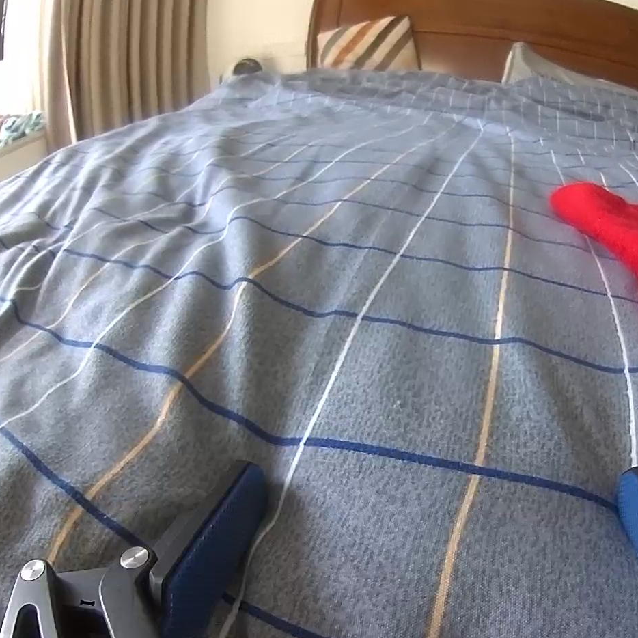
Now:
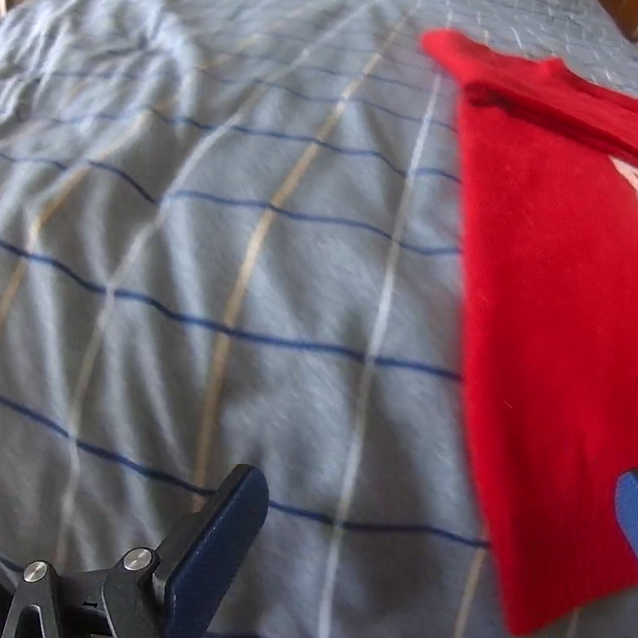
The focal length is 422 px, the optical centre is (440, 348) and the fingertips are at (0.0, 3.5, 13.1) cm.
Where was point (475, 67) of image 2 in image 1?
[637, 239]
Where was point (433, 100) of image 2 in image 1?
[614, 311]
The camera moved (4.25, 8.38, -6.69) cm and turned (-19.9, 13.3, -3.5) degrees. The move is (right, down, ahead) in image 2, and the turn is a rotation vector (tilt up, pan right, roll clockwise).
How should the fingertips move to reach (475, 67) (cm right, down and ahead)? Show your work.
Same point in image 1: (637, 239)
Lens distortion: too large to triangulate
Estimated depth ≈ 23.9 cm
Right of the camera ≈ 2.4 cm
Down from the camera ≈ -19.1 cm
From the fingertips = (right, down, depth) - fingertips = (2.4, -19.1, 23.9) - (0.0, 3.5, 13.1) = (2.4, -22.6, 10.8) cm
Between the fingers? no
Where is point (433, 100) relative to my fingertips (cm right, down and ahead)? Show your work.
Same point in image 1: (614, 311)
Lens distortion: too large to triangulate
Estimated depth ≈ 23.4 cm
Right of the camera ≈ -0.4 cm
Down from the camera ≈ -15.7 cm
From the fingertips = (right, down, depth) - fingertips = (-0.4, -15.7, 23.4) - (0.0, 3.5, 13.1) = (-0.4, -19.2, 10.3) cm
Between the fingers? no
